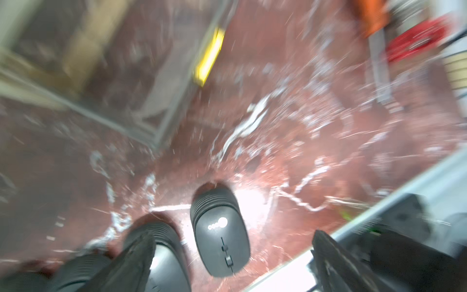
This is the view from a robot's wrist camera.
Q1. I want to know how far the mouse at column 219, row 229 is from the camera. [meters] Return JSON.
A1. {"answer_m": 0.182}

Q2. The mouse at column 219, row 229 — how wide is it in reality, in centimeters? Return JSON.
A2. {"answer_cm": 5.7}

